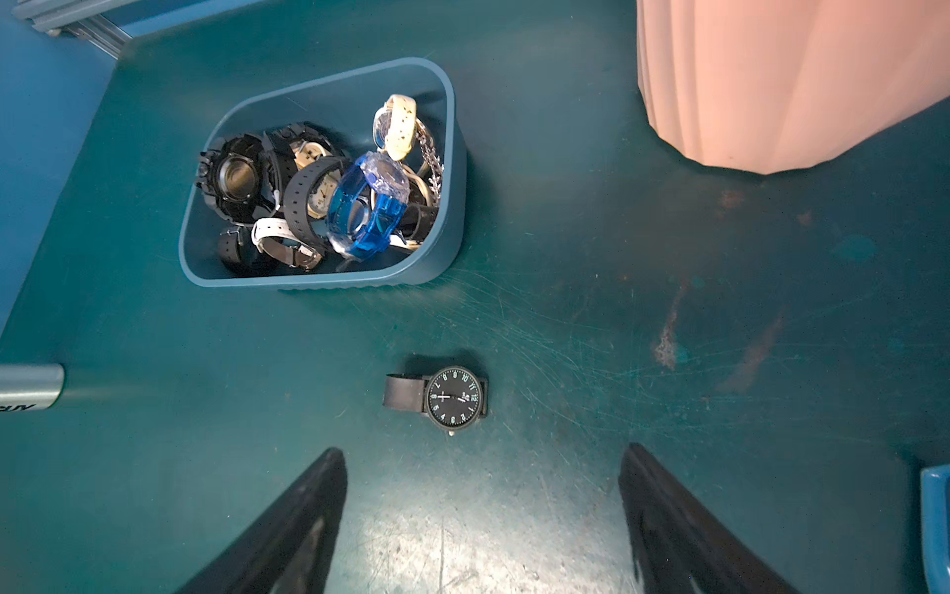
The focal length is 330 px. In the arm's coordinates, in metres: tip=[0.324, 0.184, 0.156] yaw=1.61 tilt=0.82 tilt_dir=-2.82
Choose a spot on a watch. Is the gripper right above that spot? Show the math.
Watch: at (447, 397)
Spot straight below the gripper: (535, 432)
Offset right in the image ≈ -0.057 m
Offset up in the image ≈ 0.020 m
Image right, in the arm's axes = (cos(yaw), sin(yaw)) = (cos(1.61), sin(1.61)) = (-0.039, 0.999)
Image up, in the arm's axes = (-sin(yaw), cos(yaw)) = (-0.999, -0.039)
Move = offset right × image right + offset up × image up = -0.057 × (-0.039, 0.999) + 0.020 × (-0.999, -0.039) = (-0.018, -0.058) m
Target = tip + move = (0.324, 0.184) + (-0.018, -0.058) = (0.306, 0.126) m
Length of the move = √((-0.018)² + (-0.058)²) = 0.061 m
Lined up (within 0.02 m)? 0.061 ≥ 0.02, so no
